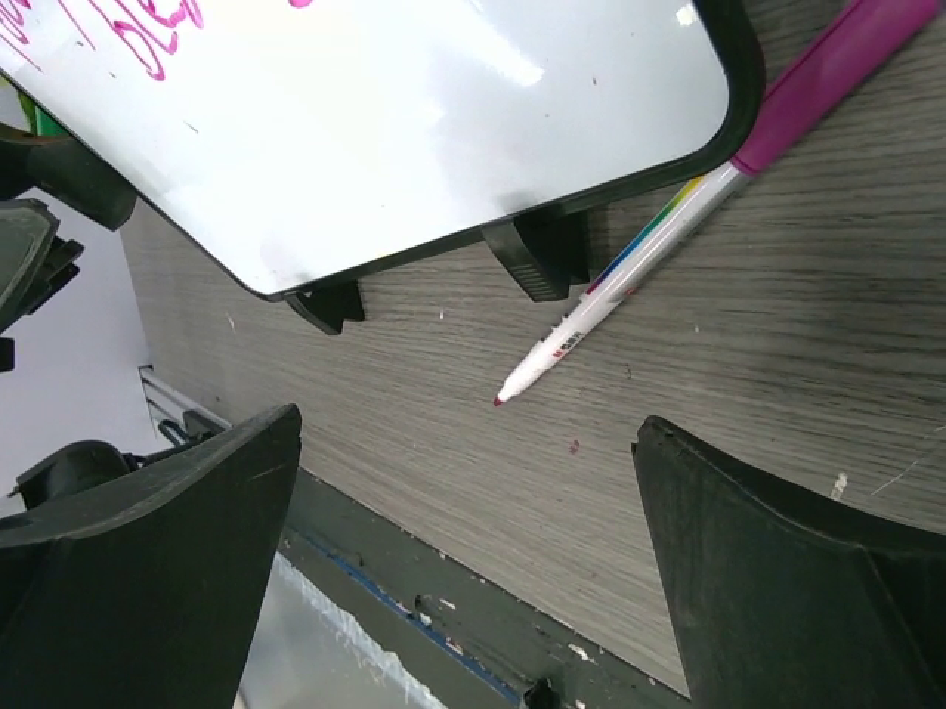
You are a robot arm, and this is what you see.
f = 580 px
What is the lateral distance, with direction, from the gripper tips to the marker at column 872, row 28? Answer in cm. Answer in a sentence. Laterally, the marker at column 872, row 28 lies away from the gripper tips by 8.1 cm right.
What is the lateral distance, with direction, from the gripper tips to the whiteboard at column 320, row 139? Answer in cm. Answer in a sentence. Laterally, the whiteboard at column 320, row 139 lies away from the gripper tips by 4.7 cm left.
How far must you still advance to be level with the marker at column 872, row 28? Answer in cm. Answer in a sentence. The forward offset of the marker at column 872, row 28 from the gripper's fingertips along the tool axis is 4.0 cm.
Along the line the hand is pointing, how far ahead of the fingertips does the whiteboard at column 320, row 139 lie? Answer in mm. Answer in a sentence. Ignoring sideways offset, the whiteboard at column 320, row 139 is ahead of the fingertips along the gripper's axis by 86 mm.
